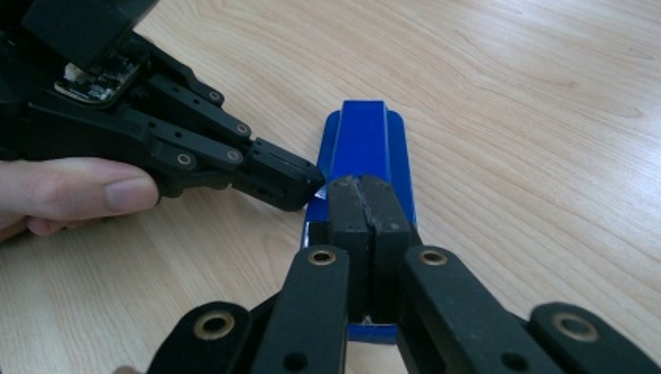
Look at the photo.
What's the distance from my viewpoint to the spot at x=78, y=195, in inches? Looks like 4.7 in.
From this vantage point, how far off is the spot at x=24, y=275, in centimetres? I'd estimate 17.7 cm.
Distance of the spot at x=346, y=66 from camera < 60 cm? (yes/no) Yes
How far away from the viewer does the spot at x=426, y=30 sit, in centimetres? Close to 28.0 cm.
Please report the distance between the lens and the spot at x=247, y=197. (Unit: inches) The spot at x=247, y=197 sits about 7.7 in away.
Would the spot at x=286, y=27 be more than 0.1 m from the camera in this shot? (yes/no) Yes
